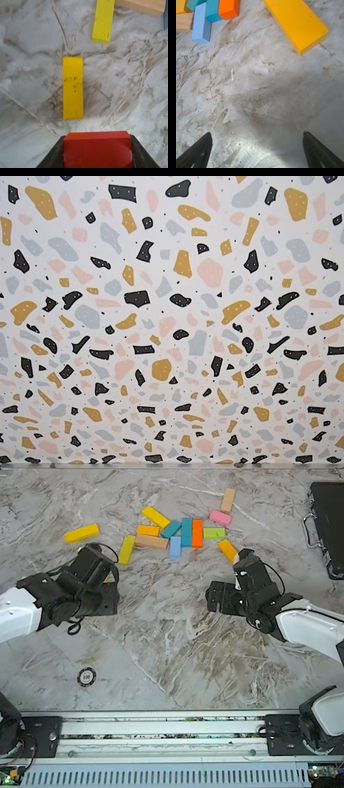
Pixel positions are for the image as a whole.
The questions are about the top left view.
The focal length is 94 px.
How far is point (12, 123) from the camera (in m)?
0.145
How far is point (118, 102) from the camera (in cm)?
16.5
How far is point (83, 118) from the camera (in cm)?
14.3
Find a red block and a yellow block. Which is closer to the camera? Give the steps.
Red block: at (97, 149), depth ≈ 7.9 cm
Yellow block: at (73, 88), depth ≈ 14.3 cm
Compare the depths: 7.9 < 14.3
Closer to the camera: red block
